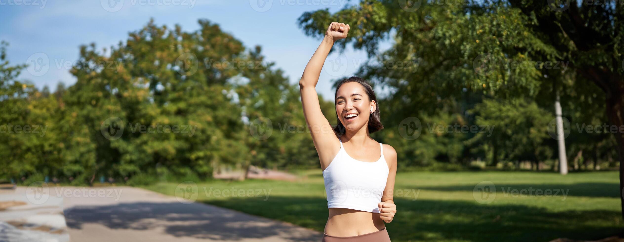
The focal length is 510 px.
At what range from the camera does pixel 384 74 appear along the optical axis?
38.8 ft

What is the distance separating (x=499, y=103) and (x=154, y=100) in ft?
69.6

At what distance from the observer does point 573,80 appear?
34.9 ft

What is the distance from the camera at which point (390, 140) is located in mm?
51625

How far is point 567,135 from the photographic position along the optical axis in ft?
133

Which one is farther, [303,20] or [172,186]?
[172,186]

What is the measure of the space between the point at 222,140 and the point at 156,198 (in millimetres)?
11033

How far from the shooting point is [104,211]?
14766mm

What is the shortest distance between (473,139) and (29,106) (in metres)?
43.6

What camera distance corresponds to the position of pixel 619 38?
7.67 metres

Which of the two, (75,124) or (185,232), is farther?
(75,124)

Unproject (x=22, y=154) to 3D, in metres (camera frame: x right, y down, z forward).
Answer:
(-7.59, 0.88, 13.29)

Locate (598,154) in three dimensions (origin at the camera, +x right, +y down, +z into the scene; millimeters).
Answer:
(24899, 2930, 44125)

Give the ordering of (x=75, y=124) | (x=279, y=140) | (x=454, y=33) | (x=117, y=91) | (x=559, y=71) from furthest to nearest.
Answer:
1. (x=279, y=140)
2. (x=117, y=91)
3. (x=75, y=124)
4. (x=559, y=71)
5. (x=454, y=33)

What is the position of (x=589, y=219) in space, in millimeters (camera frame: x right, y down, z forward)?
(6413, 2283, 11750)

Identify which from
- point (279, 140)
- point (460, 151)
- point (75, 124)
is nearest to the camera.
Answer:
point (75, 124)

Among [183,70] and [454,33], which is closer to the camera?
[454,33]

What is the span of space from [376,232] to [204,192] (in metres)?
21.8

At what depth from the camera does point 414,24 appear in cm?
902

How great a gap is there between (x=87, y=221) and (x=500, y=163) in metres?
57.8

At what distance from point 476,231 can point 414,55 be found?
12.8 ft

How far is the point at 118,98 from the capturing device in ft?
95.3

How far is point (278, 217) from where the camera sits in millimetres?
13289
